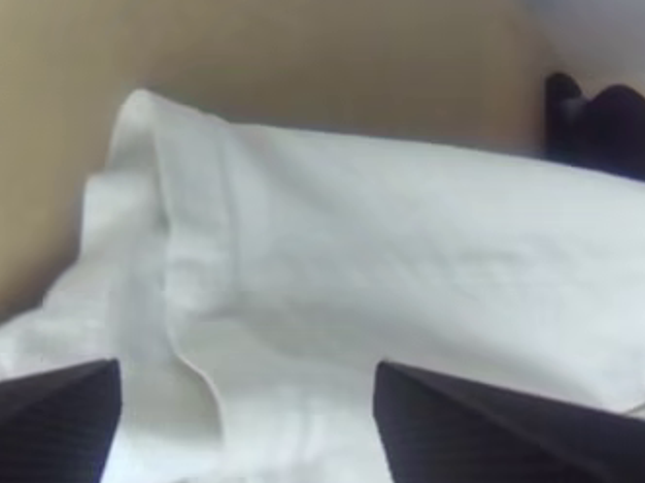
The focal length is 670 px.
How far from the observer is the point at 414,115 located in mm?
389

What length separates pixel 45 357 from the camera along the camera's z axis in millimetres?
166

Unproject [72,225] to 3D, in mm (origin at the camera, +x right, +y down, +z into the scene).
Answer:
(-73, -4, 188)

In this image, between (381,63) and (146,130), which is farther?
(381,63)

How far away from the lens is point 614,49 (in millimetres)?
954

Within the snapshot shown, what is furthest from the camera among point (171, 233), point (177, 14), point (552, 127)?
point (552, 127)

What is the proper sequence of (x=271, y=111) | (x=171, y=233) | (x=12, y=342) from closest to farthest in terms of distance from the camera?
(x=12, y=342)
(x=171, y=233)
(x=271, y=111)

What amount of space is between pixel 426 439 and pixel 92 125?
15.0 cm

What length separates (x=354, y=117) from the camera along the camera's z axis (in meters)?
0.330

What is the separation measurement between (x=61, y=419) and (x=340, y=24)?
0.277 m

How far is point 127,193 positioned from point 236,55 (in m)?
0.088

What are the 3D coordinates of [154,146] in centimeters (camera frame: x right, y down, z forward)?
(-5.1, -2.9, 19.9)

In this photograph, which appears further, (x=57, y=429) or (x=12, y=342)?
(x=12, y=342)

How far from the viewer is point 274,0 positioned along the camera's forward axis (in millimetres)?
278

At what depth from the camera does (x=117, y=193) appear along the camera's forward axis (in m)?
0.194

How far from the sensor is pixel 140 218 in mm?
194

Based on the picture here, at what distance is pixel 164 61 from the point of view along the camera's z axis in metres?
0.223

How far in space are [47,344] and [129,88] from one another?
89mm

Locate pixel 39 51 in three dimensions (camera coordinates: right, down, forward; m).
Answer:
(-0.083, -0.056, 0.179)

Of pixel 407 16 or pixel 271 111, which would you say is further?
pixel 407 16

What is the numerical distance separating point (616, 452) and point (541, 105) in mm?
638

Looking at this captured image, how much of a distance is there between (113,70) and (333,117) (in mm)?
131

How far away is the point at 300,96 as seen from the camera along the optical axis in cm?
29.0
